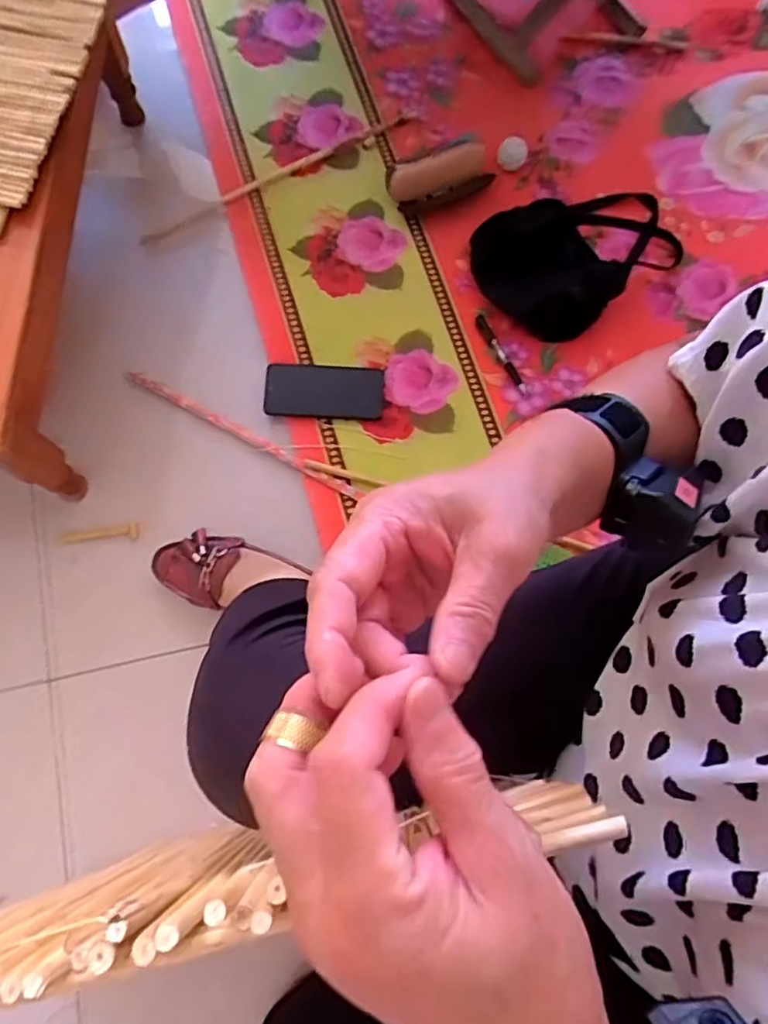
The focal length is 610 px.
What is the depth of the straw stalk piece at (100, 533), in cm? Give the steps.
Opposite edges: (62, 536), (140, 531)
Physical size parallel to the image plane ≈ 9.9 cm
Size in pixels = √((140 − 62)² + (536 − 531)²) = 78 px
Distance = focal length × physical size ÷ size in pixels = 610 × 9.9 ÷ 78 = 77.4 cm
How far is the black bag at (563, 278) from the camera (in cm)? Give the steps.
Opposite edges: (468, 259), (682, 259)
Physical size parallel to the image plane ≈ 29.9 cm
Size in pixels = 682 − 468 = 214 px
Distance = focal length × physical size ÷ size in pixels = 610 × 29.9 ÷ 214 = 85.2 cm
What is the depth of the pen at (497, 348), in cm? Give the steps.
Opposite edges: (476, 315), (524, 394)
Physical size parallel to the image plane ≈ 12.8 cm
Size in pixels = √((524 − 476)² + (394 − 315)²) = 92 px
Distance = focal length × physical size ÷ size in pixels = 610 × 12.8 ÷ 92 = 84.9 cm
